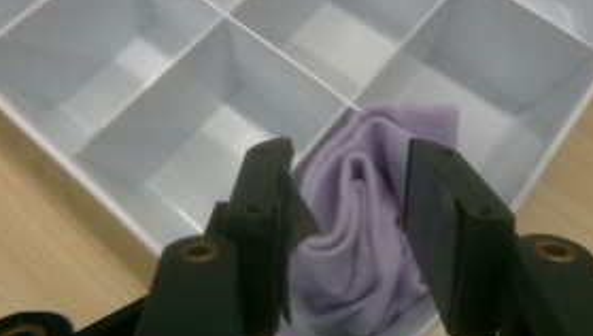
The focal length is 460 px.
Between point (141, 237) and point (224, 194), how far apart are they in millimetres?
80

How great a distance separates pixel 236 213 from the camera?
75 mm

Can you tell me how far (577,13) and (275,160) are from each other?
0.223 meters

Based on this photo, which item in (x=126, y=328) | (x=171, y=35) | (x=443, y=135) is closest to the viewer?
(x=126, y=328)

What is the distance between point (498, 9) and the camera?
0.189 meters

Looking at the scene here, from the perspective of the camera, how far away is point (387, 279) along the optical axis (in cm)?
13.3

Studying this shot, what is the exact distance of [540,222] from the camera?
0.681 feet

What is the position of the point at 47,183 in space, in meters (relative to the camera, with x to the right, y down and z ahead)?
(-0.116, 0.007, 0.217)

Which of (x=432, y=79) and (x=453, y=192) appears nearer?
(x=453, y=192)

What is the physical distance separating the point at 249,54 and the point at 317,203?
8.0 centimetres

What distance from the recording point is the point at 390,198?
5.22 inches

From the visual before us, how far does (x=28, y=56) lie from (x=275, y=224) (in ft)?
0.547

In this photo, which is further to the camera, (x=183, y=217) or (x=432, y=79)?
(x=432, y=79)

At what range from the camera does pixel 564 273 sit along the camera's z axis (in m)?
0.064

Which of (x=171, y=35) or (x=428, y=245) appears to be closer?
(x=428, y=245)

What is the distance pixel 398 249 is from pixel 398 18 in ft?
0.474

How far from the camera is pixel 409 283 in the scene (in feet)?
0.429

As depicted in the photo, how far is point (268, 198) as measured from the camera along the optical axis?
0.261 ft

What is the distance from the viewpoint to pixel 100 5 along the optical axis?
205mm

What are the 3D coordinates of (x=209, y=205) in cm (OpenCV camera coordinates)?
(-3.9, 1.6, 20.9)

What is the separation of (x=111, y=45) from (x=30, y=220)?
0.294 ft

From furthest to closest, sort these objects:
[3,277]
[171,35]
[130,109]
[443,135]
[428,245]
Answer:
[171,35] > [3,277] > [130,109] > [443,135] > [428,245]

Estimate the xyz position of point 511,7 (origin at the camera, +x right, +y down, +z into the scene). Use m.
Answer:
(0.089, -0.066, 0.185)
